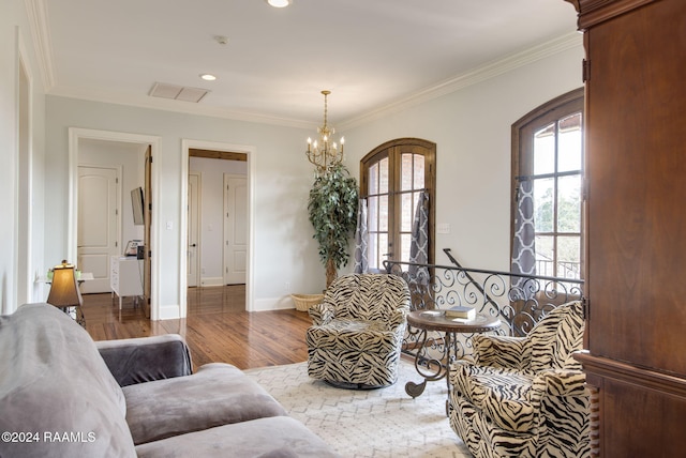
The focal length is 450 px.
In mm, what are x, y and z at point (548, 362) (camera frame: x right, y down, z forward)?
(1091, 709, 2400)

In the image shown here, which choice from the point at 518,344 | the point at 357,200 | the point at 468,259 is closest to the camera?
the point at 518,344

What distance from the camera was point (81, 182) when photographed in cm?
807

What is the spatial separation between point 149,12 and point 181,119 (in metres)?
2.71

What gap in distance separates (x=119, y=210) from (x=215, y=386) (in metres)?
7.34

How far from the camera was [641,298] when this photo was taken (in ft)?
4.43

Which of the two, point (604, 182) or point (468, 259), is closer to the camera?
point (604, 182)

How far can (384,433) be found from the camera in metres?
2.67

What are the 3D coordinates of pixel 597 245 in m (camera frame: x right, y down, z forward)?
(0.83, 0.05, 1.47)

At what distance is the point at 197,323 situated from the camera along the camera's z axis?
569cm

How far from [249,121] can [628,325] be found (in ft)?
19.1

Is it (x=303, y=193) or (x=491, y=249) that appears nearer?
(x=491, y=249)

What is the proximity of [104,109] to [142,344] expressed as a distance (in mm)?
4233

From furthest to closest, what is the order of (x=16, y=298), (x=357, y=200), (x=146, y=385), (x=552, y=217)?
(x=357, y=200) → (x=552, y=217) → (x=16, y=298) → (x=146, y=385)

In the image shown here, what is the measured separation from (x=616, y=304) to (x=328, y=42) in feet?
10.6

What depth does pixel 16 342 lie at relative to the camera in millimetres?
1309

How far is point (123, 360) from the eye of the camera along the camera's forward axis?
224 centimetres

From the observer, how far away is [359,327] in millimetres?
3494

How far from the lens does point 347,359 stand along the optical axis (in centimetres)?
333

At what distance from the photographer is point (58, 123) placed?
525cm

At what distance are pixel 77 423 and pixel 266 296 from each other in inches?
228

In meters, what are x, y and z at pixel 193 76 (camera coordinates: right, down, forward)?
(-1.60, -1.63, 4.84)

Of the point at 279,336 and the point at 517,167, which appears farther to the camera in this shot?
the point at 279,336
